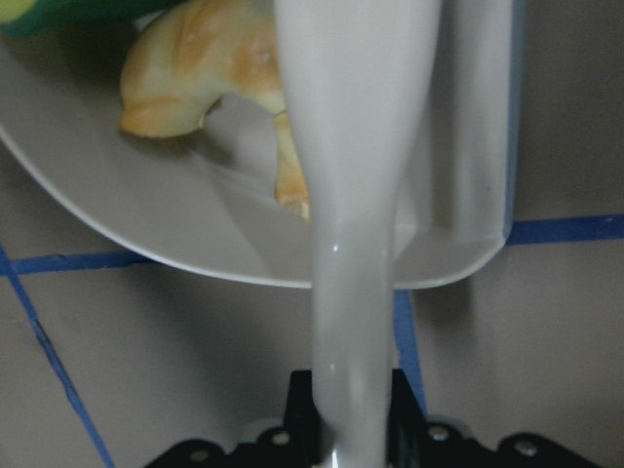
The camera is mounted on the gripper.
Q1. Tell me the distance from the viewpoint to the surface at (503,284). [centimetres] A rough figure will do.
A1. Depth: 18 centimetres.

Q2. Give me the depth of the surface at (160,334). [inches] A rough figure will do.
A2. 10 inches or so.

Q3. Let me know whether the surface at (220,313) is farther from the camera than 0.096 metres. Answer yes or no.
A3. Yes.

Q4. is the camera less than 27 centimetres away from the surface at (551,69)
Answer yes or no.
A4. Yes.

